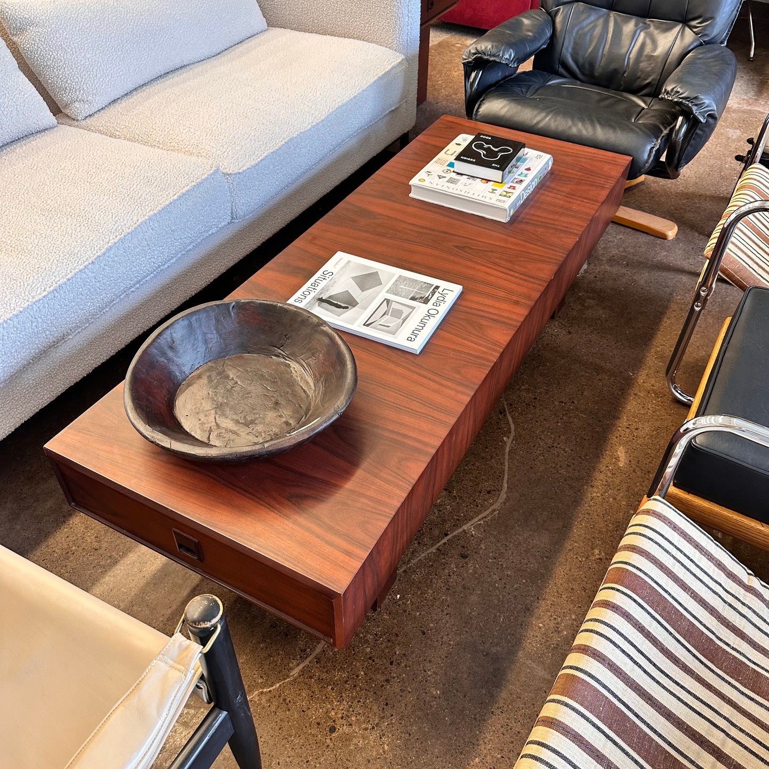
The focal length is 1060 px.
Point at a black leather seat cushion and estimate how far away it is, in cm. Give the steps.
Location: (582, 115)
Edges: (484, 94), (667, 133)
Span in pixels = √((667 - 484)² + (133 - 94)²) = 187 px
Physical span ≈ 45.9 cm
Depth = focal length · physical span / span in pixels = 1060 · 45.9 / 187 = 260.2 cm
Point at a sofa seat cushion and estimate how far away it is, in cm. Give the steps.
Location: (263, 108)
Edges: (63, 121), (404, 81)
Span in pixels = √((404 - 63)² + (121 - 81)²) = 343 px
Physical span ≈ 81.8 cm
Depth = focal length · physical span / span in pixels = 1060 · 81.8 / 343 = 252.8 cm
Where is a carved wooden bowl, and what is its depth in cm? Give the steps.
Location: (238, 380)
Edges: (123, 398), (354, 364)
Span in pixels = √((354 - 123)² + (398 - 364)²) = 233 px
Physical span ≈ 39.0 cm
Depth = focal length · physical span / span in pixels = 1060 · 39.0 / 233 = 177.4 cm
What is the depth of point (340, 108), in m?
2.569
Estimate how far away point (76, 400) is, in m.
2.264
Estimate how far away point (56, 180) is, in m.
2.206
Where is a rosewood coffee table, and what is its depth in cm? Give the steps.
Location: (396, 407)
Edges: (188, 564), (608, 154)
Span in pixels = √((608 - 188)² + (564 - 154)²) = 587 px
Physical span ≈ 97.4 cm
Depth = focal length · physical span / span in pixels = 1060 · 97.4 / 587 = 175.9 cm
